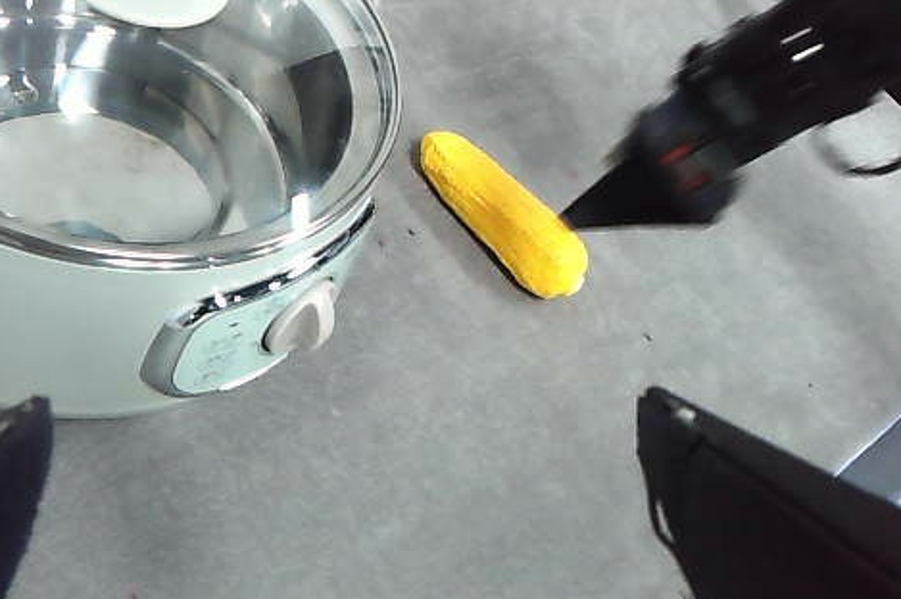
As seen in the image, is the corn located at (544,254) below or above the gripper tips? above
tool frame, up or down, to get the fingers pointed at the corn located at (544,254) down
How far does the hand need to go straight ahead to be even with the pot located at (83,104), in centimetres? 35.4 cm
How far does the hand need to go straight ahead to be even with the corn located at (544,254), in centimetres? 36.7 cm
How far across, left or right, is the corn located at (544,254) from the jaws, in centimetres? 11.7 cm to the right
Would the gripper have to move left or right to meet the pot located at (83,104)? left
